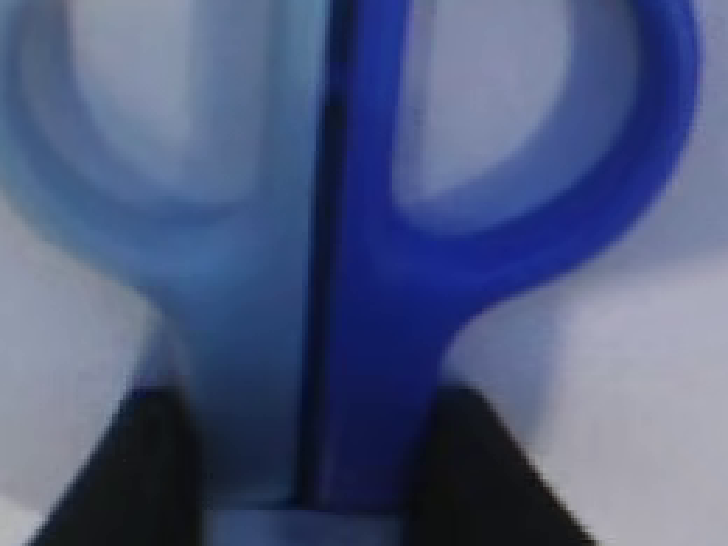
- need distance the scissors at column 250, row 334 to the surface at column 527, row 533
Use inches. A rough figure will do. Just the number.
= 1
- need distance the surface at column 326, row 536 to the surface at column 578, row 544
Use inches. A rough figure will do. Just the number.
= 1
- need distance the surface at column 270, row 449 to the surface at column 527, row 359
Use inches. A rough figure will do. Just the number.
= 1
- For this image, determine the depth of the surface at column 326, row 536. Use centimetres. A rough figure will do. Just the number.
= 11
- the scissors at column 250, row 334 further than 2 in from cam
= yep
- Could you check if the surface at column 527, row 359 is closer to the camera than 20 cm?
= yep
